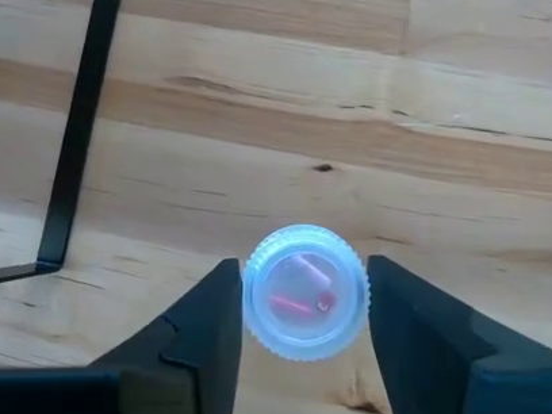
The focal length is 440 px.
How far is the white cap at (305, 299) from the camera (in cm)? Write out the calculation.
Actual size: about 3.2 cm
Endpoints: (305, 225), (305, 360)
Size in pixels = 360 - 225 = 135 px
Distance = focal length * actual size / size in pixels = 440 * 3.2 / 135 = 10.4 cm
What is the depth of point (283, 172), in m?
0.167
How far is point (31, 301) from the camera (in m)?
0.169
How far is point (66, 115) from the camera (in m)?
0.174
